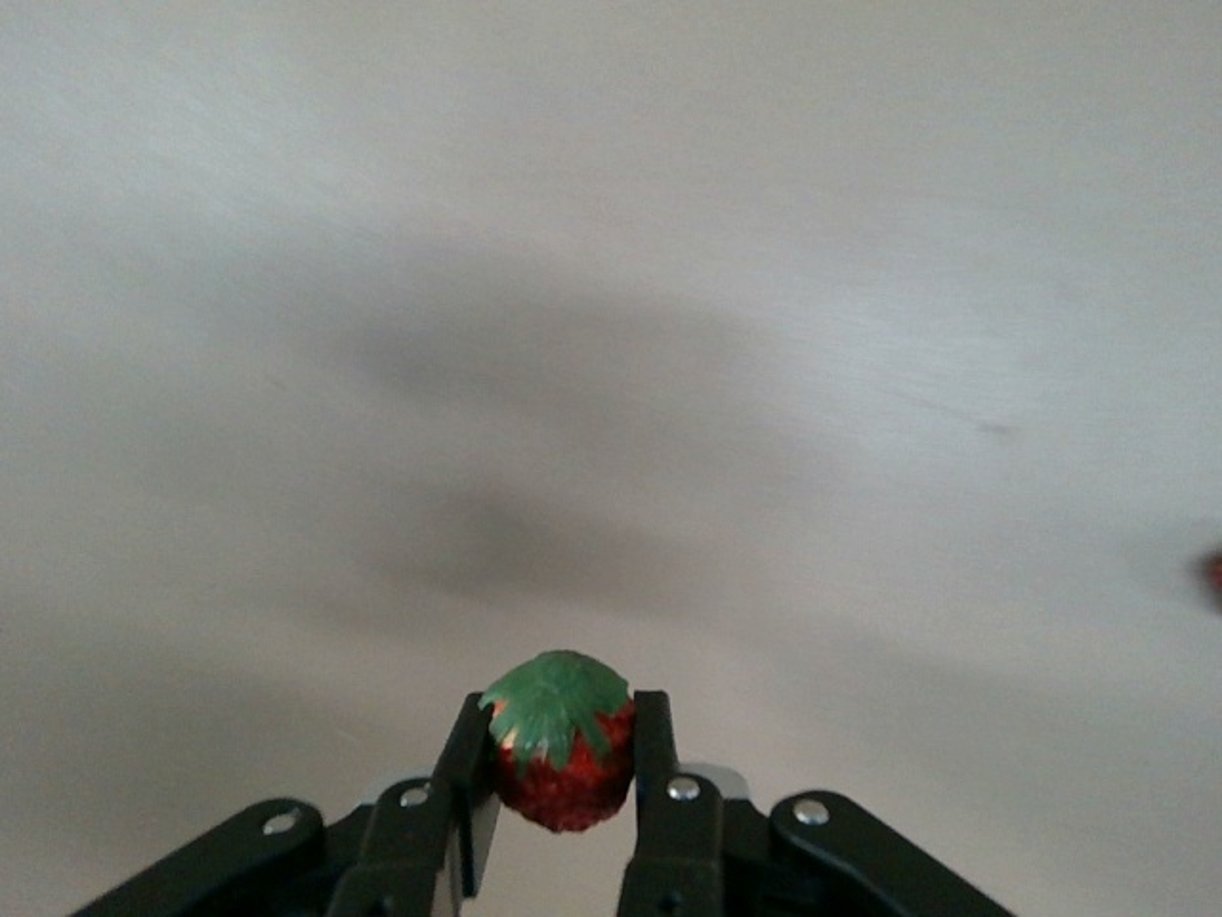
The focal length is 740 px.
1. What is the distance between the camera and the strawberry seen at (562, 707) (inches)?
Its depth is about 5.4in.
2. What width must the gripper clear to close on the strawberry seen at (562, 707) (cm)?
About 2.5cm.
